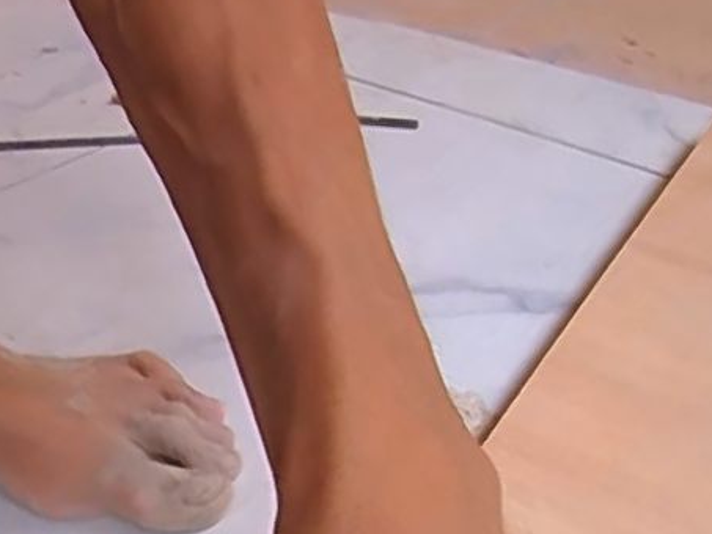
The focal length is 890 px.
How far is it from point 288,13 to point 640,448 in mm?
232

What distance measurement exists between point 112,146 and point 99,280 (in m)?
0.165

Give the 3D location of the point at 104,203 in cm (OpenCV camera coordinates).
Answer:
(-17.9, -4.5, 67.9)

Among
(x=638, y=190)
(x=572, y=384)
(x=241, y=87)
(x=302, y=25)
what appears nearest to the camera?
(x=241, y=87)

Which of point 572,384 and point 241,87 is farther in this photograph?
point 572,384

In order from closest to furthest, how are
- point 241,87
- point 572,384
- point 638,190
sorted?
point 241,87
point 572,384
point 638,190

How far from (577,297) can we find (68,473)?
0.272m

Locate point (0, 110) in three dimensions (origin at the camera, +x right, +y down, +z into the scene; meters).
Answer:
(-0.296, -0.131, 0.812)

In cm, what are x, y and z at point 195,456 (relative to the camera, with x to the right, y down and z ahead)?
(-7.0, 8.4, 40.2)

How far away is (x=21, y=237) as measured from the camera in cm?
64.6

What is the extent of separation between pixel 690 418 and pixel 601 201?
0.231m

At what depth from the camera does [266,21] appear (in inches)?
10.27

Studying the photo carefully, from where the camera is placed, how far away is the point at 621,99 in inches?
27.40

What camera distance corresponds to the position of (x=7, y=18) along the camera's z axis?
1281 millimetres

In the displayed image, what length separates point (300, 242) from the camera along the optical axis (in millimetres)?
206

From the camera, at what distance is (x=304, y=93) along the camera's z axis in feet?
0.826

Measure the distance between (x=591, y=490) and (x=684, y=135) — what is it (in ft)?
1.156

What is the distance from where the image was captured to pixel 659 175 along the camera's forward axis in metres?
0.584

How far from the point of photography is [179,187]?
0.256m

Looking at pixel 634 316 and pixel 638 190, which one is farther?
pixel 638 190

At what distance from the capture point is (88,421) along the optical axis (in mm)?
405

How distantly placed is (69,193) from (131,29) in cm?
44.0
